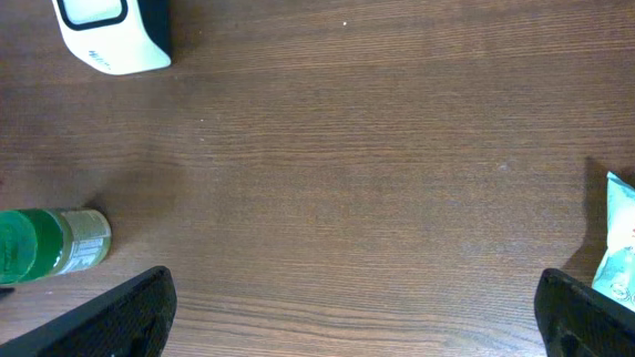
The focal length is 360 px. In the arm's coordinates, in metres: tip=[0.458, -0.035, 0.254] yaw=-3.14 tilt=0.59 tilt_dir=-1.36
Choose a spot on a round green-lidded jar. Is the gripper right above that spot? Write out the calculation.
Round green-lidded jar: at (55, 240)
Going straight down, the gripper lands at: (389, 232)
Offset right in the image ≈ -0.305 m
Offset up in the image ≈ -0.009 m
Image right, in the arm's axes = (cos(yaw), sin(yaw)) = (cos(-3.14), sin(-3.14)) = (-1.000, -0.002)
Image up, in the arm's axes = (-sin(yaw), cos(yaw)) = (0.002, -1.000)
Move = offset right × image right + offset up × image up = -0.305 × (-1.000, -0.002) + (-0.009) × (0.002, -1.000) = (0.305, 0.010) m
Target = tip + move = (0.458, -0.035) + (0.305, 0.010) = (0.763, -0.025) m
Distance to move = √(0.305² + 0.010²) = 0.305 m
Lined up (within 0.02 m)? 0.305 ≥ 0.02, so no
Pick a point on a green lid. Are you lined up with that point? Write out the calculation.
Green lid: at (18, 235)
Going straight down, the gripper lands at: (389, 232)
Offset right in the image ≈ -0.325 m
Offset up in the image ≈ -0.003 m
Image right, in the arm's axes = (cos(yaw), sin(yaw)) = (cos(-3.14), sin(-3.14)) = (-1.000, -0.002)
Image up, in the arm's axes = (-sin(yaw), cos(yaw)) = (0.002, -1.000)
Move = offset right × image right + offset up × image up = -0.325 × (-1.000, -0.002) + (-0.003) × (0.002, -1.000) = (0.325, 0.004) m
Target = tip + move = (0.458, -0.035) + (0.325, 0.004) = (0.783, -0.031) m
Distance to move = √(0.325² + 0.004²) = 0.325 m
Lined up (within 0.02 m)? 0.325 ≥ 0.02, so no
